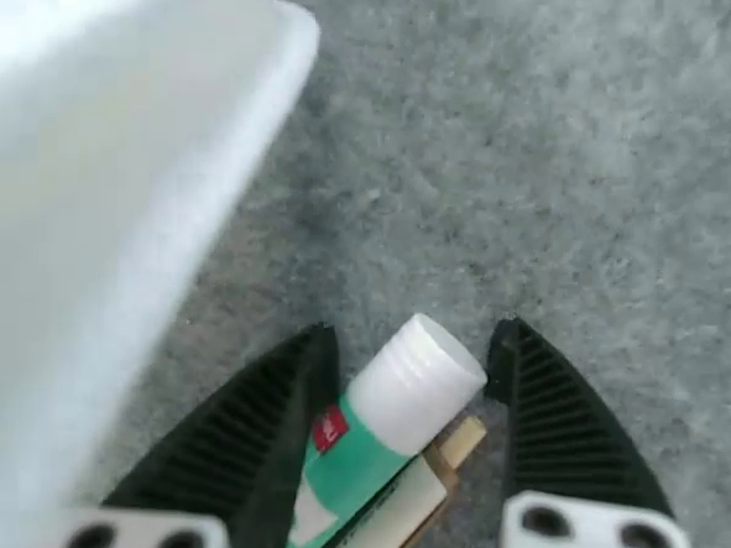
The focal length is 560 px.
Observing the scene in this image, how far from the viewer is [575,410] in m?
0.098

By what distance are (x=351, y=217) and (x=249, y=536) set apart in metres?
0.060

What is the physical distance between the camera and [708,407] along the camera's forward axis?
122 mm

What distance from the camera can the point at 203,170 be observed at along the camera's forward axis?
105mm

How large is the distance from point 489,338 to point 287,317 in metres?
0.043

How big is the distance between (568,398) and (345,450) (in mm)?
46

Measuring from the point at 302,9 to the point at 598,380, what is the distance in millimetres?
96

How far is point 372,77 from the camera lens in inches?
4.19

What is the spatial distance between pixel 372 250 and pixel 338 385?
31mm

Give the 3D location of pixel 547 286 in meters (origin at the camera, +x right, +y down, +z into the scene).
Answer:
(0.038, 0.003, 0.116)

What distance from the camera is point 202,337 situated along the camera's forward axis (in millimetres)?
121

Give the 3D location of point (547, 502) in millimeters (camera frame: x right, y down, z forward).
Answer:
(25, 31, 77)

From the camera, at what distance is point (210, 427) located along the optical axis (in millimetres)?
98

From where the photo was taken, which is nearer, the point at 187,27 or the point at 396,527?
the point at 187,27

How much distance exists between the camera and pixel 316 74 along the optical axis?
106 millimetres

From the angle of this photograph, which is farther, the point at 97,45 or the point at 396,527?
the point at 396,527

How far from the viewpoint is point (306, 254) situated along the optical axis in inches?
4.56

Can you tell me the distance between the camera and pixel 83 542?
7.5 centimetres

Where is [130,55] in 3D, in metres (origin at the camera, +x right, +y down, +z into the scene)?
(-0.043, -0.040, 0.104)

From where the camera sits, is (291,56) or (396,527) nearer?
(291,56)
